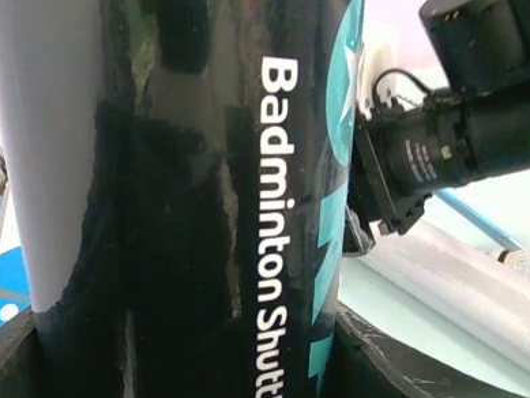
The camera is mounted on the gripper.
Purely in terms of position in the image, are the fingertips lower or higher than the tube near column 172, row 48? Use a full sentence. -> The fingertips are lower in the image.
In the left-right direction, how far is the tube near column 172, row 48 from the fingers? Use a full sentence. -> Taken left-right from the claw, the tube near column 172, row 48 is located 0.002 metres to the left.
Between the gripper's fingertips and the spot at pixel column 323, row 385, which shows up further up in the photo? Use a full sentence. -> In the photo, the gripper's fingertips appear further up.
